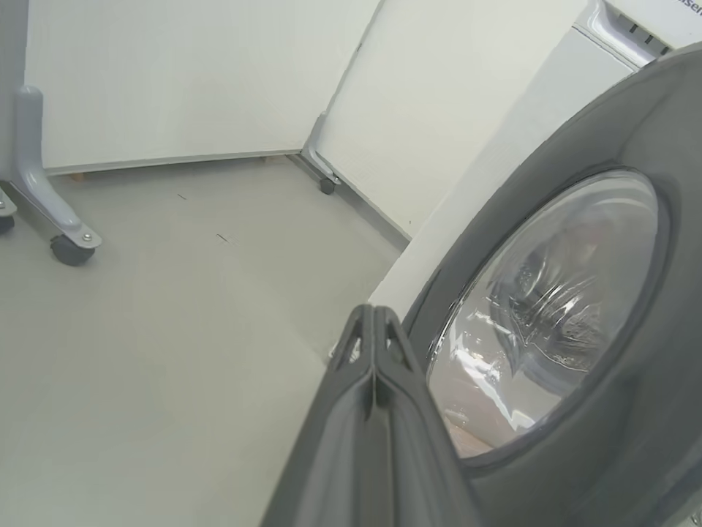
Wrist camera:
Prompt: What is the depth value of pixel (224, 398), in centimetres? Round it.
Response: 54 centimetres

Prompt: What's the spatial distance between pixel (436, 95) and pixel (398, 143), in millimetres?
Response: 177 millimetres

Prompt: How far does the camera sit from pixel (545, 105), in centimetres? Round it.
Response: 39 centimetres

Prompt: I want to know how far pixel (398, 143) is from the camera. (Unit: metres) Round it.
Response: 1.12 metres

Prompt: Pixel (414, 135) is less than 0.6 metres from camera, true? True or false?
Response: False

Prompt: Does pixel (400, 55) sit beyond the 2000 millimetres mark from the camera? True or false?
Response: False

